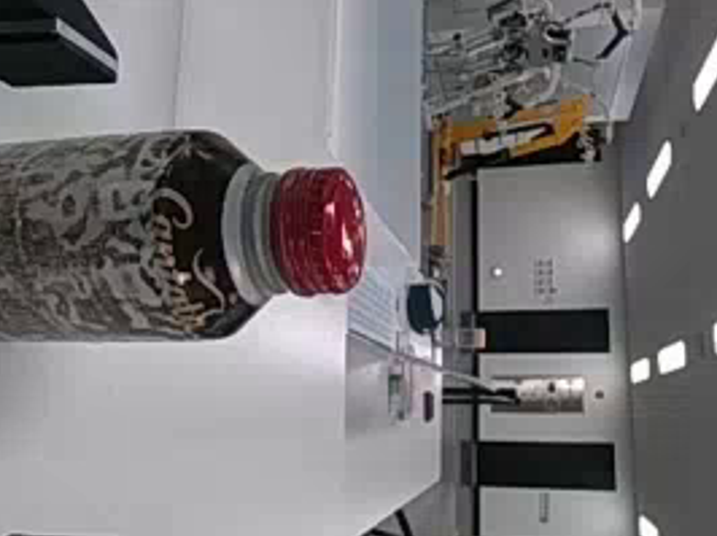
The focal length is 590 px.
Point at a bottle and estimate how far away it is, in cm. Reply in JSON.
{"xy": [95, 238], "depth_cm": 15.4}
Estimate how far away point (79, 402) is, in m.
0.24
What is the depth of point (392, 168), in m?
0.56
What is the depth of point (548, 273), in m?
7.74
